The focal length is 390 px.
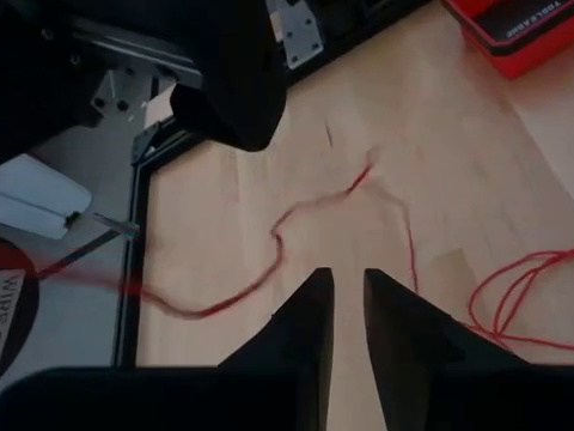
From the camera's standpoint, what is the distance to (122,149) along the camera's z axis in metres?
2.517

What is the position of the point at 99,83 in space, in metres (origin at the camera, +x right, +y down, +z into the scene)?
(-0.060, -0.043, 0.130)

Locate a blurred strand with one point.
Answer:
(219,304)

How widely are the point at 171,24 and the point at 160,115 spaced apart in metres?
0.625

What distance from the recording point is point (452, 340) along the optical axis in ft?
0.208

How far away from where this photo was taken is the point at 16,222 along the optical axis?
2305mm

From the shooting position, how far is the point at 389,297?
0.083 meters

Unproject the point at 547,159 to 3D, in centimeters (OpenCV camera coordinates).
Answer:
(20.8, -4.5, 29.2)

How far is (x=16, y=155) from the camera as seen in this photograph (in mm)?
129

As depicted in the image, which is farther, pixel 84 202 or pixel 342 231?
pixel 84 202

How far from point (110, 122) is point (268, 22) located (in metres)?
3.019

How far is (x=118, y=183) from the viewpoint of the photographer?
236.4 cm

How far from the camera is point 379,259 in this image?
0.343m

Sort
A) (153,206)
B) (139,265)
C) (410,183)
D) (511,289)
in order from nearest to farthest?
(511,289) → (410,183) → (139,265) → (153,206)

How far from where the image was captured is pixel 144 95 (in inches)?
104.85

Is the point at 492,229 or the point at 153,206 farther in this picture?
the point at 153,206

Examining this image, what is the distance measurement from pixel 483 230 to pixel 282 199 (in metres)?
0.219

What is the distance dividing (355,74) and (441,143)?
15.8 cm
